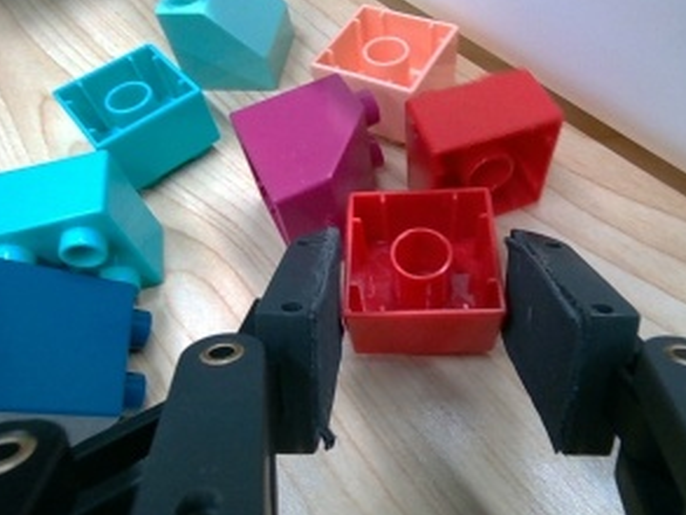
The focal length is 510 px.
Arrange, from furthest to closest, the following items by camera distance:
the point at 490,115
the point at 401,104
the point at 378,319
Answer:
the point at 401,104
the point at 490,115
the point at 378,319

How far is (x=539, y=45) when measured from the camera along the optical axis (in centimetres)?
13.6

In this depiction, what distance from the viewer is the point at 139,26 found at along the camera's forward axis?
206mm

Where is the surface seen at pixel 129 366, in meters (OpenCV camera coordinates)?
(-0.050, 0.026, 0.125)

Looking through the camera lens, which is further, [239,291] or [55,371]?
[239,291]

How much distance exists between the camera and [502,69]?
0.164m

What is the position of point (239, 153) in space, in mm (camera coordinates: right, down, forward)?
(-31, -32, 160)

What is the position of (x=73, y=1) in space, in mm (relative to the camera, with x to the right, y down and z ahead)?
(-113, -109, 223)

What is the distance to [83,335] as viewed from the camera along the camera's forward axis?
0.363ft

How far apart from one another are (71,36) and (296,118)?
143 millimetres

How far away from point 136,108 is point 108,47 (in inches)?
3.04

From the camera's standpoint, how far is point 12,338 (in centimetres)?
10.3

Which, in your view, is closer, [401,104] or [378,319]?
[378,319]

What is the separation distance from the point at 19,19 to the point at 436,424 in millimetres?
233

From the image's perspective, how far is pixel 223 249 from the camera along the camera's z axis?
0.141m

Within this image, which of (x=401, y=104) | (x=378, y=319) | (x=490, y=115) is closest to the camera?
(x=378, y=319)

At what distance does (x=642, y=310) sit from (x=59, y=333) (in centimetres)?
12.8

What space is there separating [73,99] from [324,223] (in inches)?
3.82

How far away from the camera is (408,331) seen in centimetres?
8.9

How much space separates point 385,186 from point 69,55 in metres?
0.141

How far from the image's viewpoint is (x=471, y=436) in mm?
105

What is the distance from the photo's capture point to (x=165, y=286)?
0.136m
